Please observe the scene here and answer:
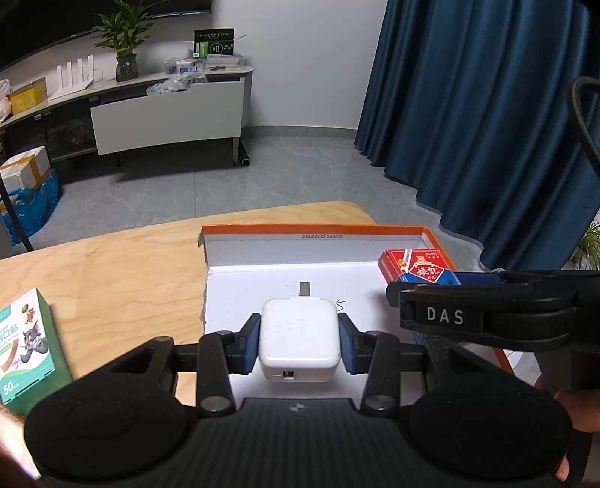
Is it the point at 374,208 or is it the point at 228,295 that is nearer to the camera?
the point at 228,295

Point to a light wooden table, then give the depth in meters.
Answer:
[113, 270], 0.242 meters

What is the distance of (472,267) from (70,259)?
3.793 feet

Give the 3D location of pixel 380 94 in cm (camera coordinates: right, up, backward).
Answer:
(43.2, 86.7, -126.7)

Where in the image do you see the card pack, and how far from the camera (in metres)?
(416, 267), 0.202 metres

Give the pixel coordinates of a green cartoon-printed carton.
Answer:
[26, 338]

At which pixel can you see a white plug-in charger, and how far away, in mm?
(299, 338), 128 mm

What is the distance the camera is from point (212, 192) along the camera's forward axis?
1.053 meters

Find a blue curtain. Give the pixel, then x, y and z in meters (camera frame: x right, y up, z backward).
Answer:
[488, 113], at (0.697, 0.532, -0.757)

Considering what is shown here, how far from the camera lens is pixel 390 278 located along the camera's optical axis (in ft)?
0.670

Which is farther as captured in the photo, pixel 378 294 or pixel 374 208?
pixel 374 208

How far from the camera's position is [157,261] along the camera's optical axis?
259mm

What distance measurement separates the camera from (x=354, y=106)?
152.6 centimetres

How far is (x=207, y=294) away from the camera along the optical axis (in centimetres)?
23.8

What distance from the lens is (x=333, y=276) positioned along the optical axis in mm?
272

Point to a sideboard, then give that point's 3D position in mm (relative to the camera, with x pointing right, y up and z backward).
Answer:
(169, 113), at (-481, 532, -856)

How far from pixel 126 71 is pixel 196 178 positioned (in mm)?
615

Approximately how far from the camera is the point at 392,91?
116.2 cm

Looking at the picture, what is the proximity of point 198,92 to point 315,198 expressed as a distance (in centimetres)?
62.4

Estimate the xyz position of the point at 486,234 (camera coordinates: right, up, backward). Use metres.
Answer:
(0.754, 0.094, -0.947)

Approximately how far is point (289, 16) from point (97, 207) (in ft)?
4.203

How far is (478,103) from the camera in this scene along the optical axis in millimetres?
795

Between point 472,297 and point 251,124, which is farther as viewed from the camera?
point 251,124
